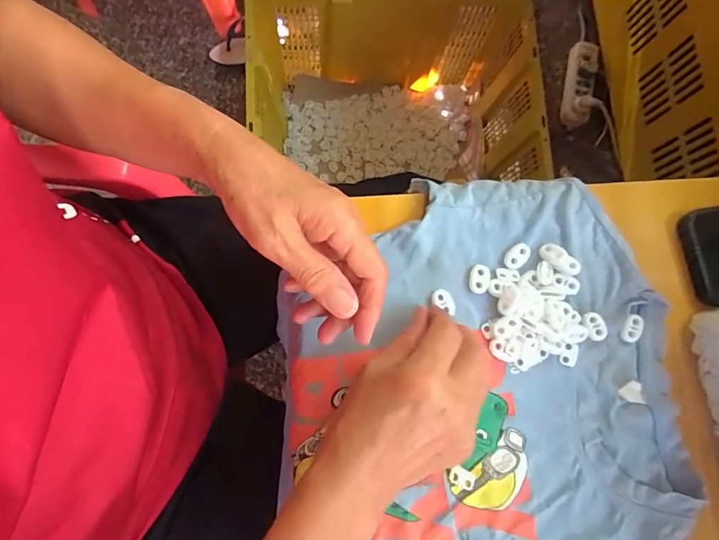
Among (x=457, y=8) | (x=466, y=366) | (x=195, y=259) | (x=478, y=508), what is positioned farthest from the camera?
(x=457, y=8)

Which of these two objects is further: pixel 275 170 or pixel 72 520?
pixel 72 520

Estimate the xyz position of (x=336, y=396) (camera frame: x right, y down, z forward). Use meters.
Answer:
(-0.018, 0.096, 0.320)

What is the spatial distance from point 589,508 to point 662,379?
0.12 m

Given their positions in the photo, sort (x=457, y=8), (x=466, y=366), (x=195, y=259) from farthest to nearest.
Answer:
(x=457, y=8) > (x=195, y=259) > (x=466, y=366)

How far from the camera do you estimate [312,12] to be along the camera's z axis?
27.96 inches

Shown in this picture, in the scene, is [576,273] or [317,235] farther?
[576,273]

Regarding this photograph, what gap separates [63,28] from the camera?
11.29 inches

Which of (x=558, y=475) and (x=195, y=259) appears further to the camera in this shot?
(x=195, y=259)

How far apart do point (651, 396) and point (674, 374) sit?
26 mm

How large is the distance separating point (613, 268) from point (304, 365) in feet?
0.84

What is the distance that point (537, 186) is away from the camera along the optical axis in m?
0.35

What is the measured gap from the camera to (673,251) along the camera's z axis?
360 millimetres

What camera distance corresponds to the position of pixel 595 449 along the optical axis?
0.32 meters

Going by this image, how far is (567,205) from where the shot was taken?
34.8 centimetres

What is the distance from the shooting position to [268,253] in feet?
0.80

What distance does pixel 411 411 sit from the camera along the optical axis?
24.7cm

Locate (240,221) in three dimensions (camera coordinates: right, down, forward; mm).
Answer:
(-69, -28, 244)

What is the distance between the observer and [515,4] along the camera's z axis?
703 millimetres

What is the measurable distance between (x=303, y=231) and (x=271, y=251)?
0.073ft

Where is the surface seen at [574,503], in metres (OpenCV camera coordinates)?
(0.160, 0.174, 0.318)

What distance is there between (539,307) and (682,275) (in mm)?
135

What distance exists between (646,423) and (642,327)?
73mm
